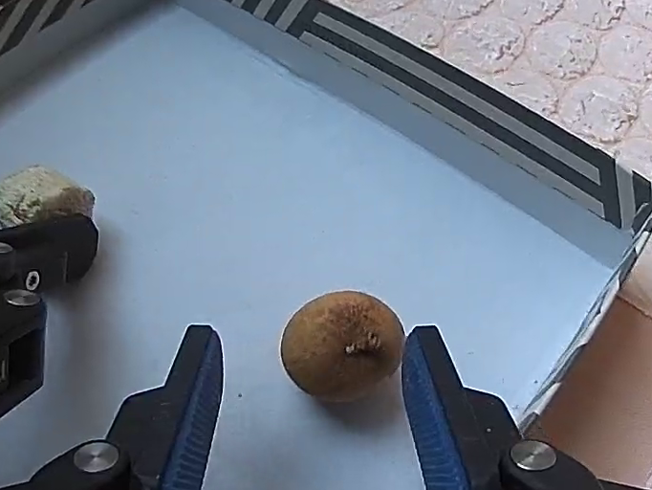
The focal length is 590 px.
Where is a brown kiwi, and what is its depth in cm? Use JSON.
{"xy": [342, 343], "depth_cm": 12.6}
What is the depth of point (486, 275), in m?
0.161
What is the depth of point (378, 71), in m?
0.187
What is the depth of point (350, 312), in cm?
12.9
